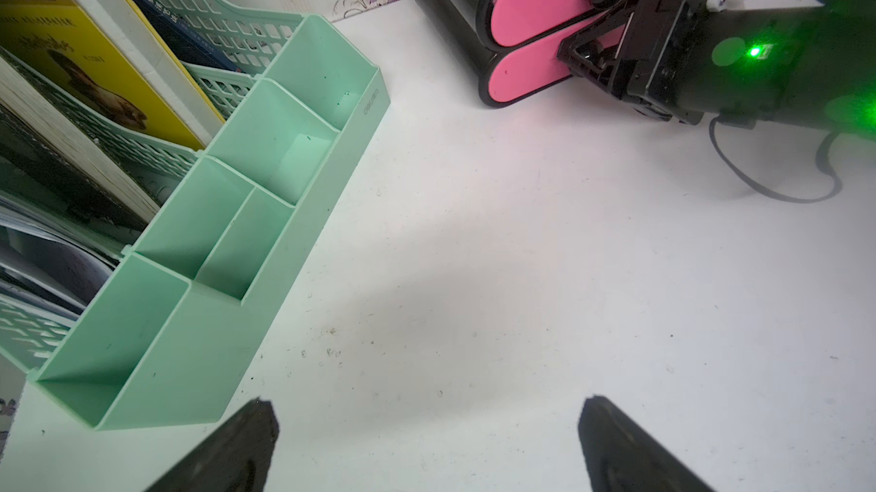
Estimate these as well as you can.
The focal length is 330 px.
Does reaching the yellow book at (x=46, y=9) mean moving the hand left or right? Looks like left.
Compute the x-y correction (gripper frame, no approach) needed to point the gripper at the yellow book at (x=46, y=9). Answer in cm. In the tool frame, pointing the fingers straight at the yellow book at (x=46, y=9) calls for a shift of 28.1 centimetres to the left and 11.6 centimetres up.
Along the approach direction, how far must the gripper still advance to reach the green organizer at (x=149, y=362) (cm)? The green organizer at (x=149, y=362) is 7.2 centimetres ahead.
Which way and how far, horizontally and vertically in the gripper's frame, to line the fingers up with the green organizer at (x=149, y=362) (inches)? It's 6.3 inches to the left and 2.4 inches down in the gripper's frame.
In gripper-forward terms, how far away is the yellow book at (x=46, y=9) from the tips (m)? It's 0.220 metres.
